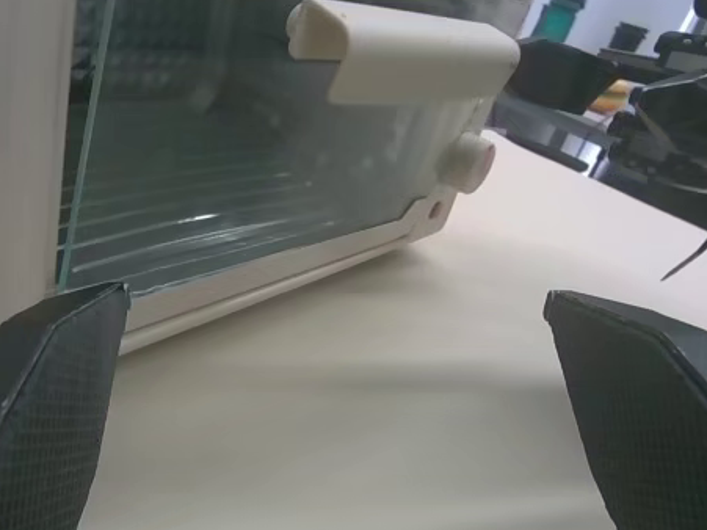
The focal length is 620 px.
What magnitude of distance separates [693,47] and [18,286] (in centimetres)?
28.7

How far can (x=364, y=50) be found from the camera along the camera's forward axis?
185 mm

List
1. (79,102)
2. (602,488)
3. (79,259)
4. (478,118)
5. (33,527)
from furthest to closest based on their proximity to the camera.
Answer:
(478,118) → (79,259) → (79,102) → (602,488) → (33,527)

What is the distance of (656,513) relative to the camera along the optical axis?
75mm

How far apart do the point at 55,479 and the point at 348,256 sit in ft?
0.908

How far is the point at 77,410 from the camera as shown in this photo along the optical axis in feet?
0.245

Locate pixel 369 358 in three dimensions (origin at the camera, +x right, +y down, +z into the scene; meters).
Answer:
(0.007, 0.046, 0.305)

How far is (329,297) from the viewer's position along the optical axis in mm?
343

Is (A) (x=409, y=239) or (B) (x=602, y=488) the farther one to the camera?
(A) (x=409, y=239)

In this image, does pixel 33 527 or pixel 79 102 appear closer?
pixel 33 527

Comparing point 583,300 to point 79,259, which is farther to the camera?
point 79,259

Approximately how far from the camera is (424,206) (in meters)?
0.380

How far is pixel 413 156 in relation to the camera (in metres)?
0.345

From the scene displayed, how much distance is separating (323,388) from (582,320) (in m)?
0.192

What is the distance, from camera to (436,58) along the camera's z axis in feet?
0.714

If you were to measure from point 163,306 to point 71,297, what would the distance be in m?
0.152

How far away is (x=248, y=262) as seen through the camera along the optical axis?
269mm

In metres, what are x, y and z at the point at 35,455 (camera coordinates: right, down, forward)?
(-0.034, 0.020, 0.063)

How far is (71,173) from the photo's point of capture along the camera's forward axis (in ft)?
0.554

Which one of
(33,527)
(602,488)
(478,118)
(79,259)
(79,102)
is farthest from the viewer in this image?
(478,118)

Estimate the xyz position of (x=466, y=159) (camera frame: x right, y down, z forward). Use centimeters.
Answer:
(6.4, -6.0, 36.0)

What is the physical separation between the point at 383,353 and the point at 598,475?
0.741 ft

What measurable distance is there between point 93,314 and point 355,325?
9.76 inches
